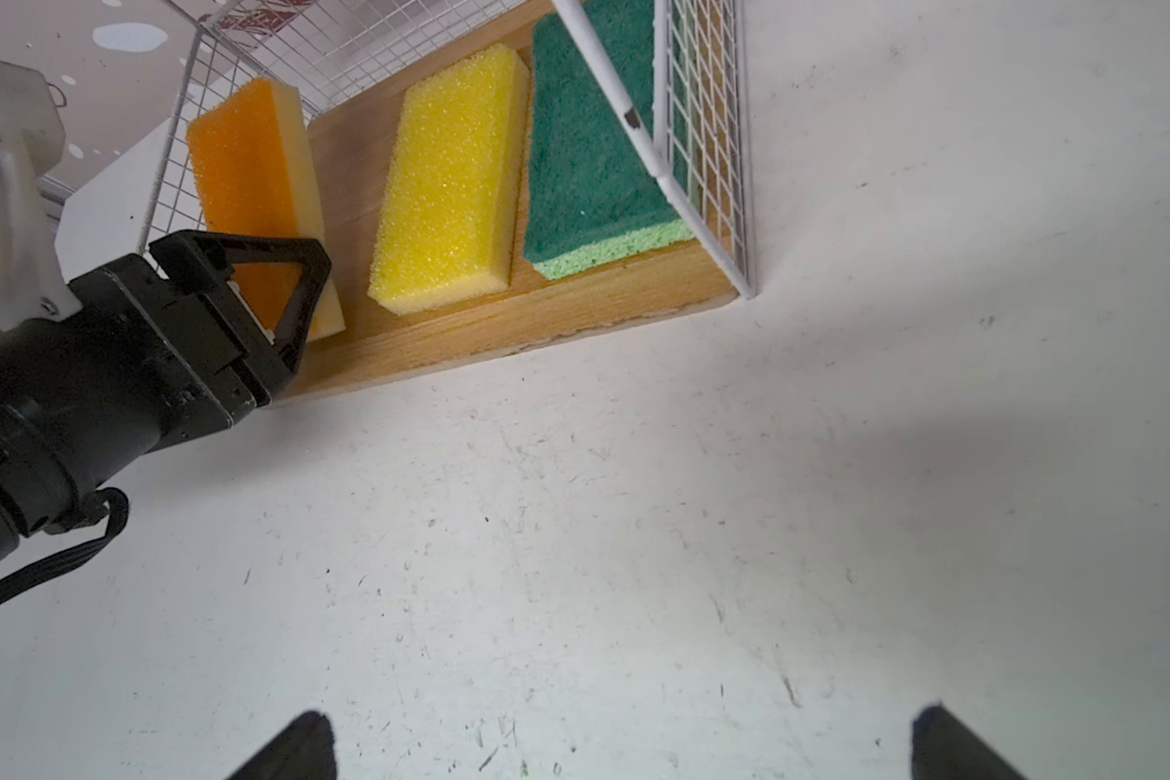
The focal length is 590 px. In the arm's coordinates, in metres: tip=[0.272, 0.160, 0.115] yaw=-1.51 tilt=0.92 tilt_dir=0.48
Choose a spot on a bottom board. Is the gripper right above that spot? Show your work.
Bottom board: at (513, 316)
Going straight down, the gripper lands at: (778, 682)
Offset right in the picture ≈ -0.099 m
Offset up in the picture ≈ 0.136 m
Picture right, in the arm's axes = (cos(yaw), sin(yaw)) = (cos(-1.51), sin(-1.51)) = (0.061, -0.998)
Picture up, in the arm's axes = (-sin(yaw), cos(yaw)) = (0.998, 0.061)
Move = offset right · picture right + offset up · picture up = -0.099 · (0.061, -0.998) + 0.136 · (0.998, 0.061) = (0.130, 0.107) m
New position = tip + move = (0.272, 0.160) + (0.130, 0.107) = (0.402, 0.267) m
Length of the move = √(0.130² + 0.107²) = 0.168 m
Lined up (within 0.02 m)? 0.168 ≥ 0.02, so no
